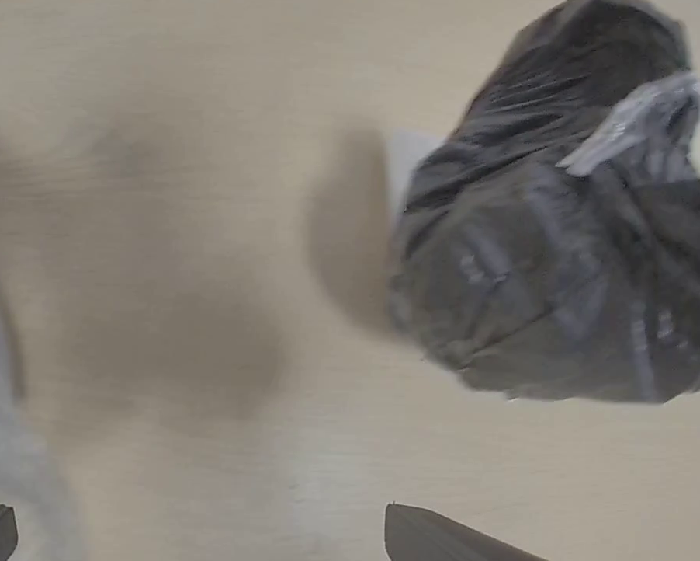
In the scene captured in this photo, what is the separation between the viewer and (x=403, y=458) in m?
0.204

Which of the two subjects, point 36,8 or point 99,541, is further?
point 36,8

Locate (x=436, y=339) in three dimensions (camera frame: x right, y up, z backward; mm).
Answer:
(30, -19, -141)

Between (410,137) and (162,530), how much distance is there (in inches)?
10.13

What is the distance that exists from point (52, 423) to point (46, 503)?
0.045 meters

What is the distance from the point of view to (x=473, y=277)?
0.117 m

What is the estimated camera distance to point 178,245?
194mm

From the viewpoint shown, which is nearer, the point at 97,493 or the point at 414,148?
the point at 97,493

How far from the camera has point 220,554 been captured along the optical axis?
0.168 meters

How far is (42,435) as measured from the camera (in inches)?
6.01

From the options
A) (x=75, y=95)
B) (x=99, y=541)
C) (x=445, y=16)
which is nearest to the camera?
(x=99, y=541)

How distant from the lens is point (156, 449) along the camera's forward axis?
0.170 meters

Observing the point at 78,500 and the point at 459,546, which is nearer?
the point at 459,546

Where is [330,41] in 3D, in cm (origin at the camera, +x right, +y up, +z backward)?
(-0.4, 15.4, -25.0)

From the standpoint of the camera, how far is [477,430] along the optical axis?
219 mm

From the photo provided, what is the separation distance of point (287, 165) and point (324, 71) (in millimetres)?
73

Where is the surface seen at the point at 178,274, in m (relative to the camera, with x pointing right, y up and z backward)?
(-0.085, 0.004, -0.191)

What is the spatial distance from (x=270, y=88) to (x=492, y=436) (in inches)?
9.15

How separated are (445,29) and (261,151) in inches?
6.95

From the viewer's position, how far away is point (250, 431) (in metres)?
0.185

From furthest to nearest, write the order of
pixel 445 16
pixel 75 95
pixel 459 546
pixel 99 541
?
pixel 445 16 → pixel 75 95 → pixel 99 541 → pixel 459 546

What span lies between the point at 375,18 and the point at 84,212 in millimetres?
234

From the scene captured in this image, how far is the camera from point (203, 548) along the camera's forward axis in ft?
0.544
